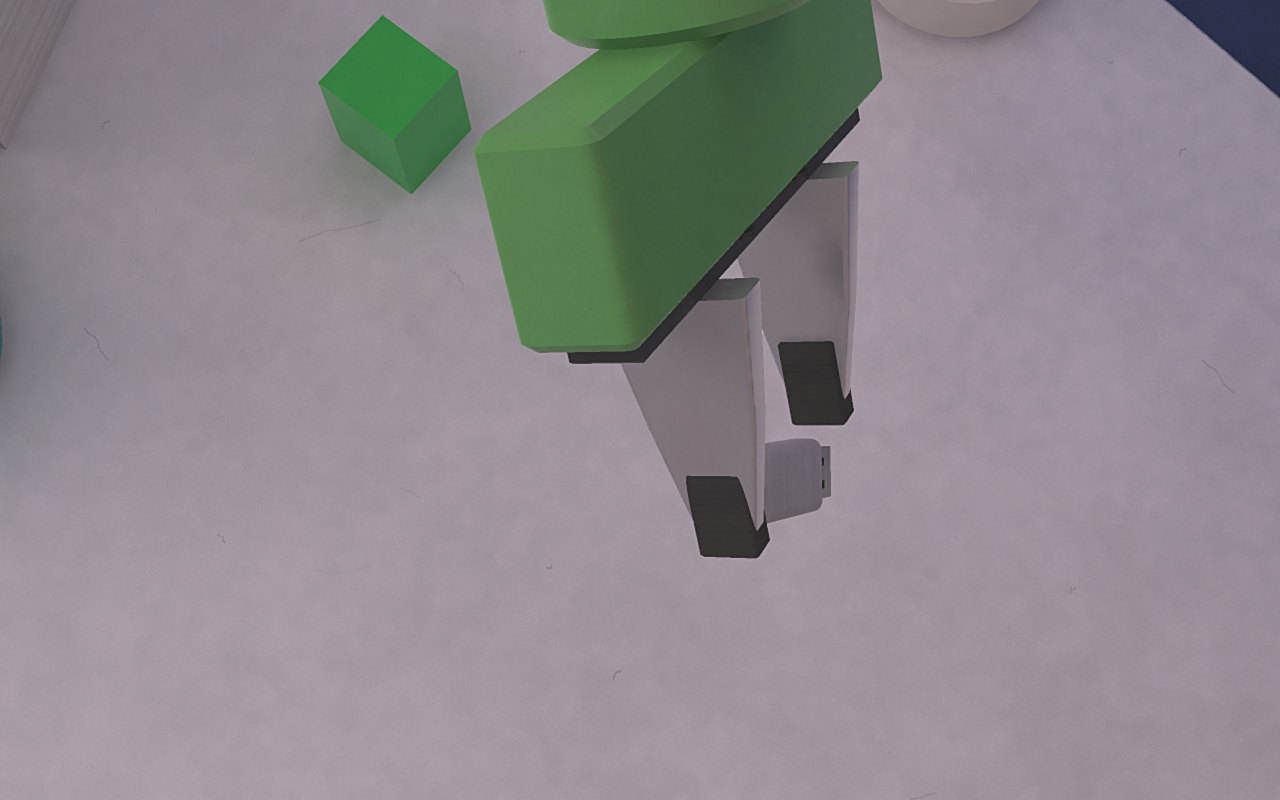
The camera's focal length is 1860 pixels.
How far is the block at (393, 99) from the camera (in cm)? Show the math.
True size ≈ 5.9 cm
Endpoints: (344, 55), (449, 151)
Size in pixels = sqrt((449 - 344)^2 + (151 - 55)^2) = 142 px
Depth = focal length * true size / size in pixels = 1860 * 5.9 / 142 = 77.3 cm
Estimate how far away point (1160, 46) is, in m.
0.762
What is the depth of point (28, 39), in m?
0.747
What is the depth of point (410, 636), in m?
0.692
